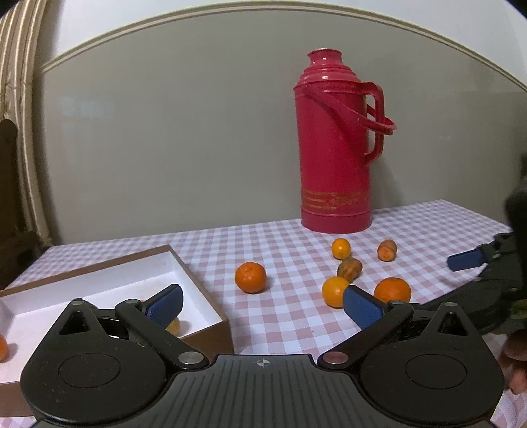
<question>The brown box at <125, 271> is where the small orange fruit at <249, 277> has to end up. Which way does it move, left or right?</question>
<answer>left</answer>
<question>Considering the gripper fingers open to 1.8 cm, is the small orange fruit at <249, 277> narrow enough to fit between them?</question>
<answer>No.</answer>
